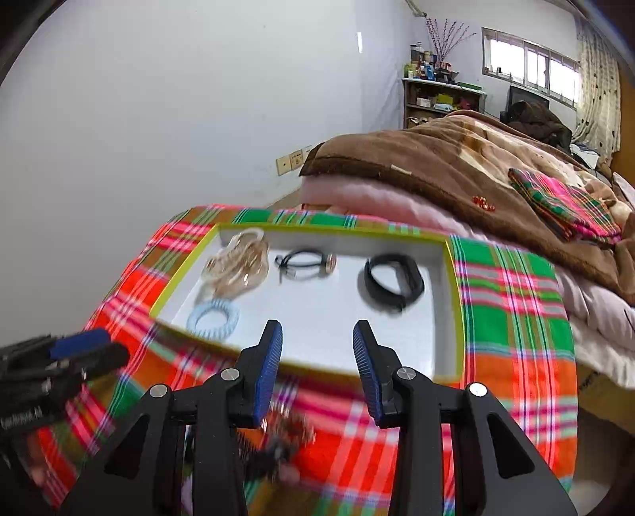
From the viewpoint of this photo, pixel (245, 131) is 90 cm away.
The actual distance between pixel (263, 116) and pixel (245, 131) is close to 12 cm.
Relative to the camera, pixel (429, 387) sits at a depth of 7 cm.
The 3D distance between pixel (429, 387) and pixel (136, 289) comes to 34 cm.
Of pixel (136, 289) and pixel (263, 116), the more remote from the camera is pixel (263, 116).
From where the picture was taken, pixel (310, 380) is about 18 cm away.
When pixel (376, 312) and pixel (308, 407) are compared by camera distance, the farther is pixel (376, 312).
